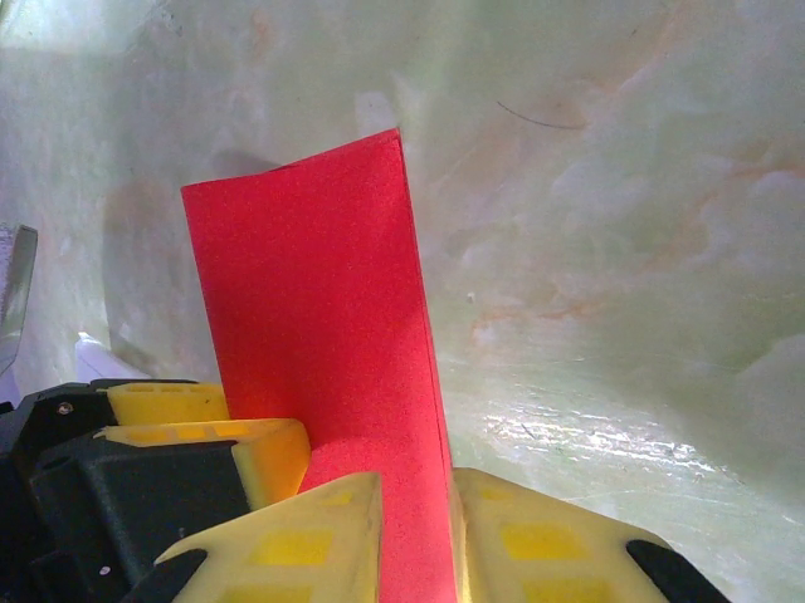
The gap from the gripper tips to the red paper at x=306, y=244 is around 9cm.
